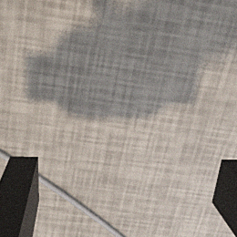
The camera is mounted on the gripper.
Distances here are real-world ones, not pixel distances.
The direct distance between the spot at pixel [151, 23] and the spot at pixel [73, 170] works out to 5 inches.
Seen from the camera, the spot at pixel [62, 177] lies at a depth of 9 inches.
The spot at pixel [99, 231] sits 10 inches from the camera.
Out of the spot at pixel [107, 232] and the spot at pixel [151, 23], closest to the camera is the spot at pixel [151, 23].
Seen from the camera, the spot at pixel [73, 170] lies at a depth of 9 inches.
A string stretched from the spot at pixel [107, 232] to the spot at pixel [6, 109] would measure 6 inches.
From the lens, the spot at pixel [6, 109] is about 8 inches away.
